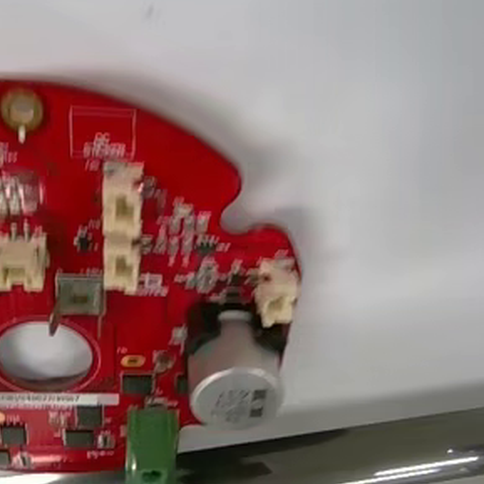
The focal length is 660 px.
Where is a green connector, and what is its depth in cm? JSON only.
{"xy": [149, 439], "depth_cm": 13.1}
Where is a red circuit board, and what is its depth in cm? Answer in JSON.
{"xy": [57, 180], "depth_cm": 10.0}
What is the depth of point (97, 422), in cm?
13.7
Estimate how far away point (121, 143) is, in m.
0.097
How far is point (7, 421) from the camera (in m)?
0.135
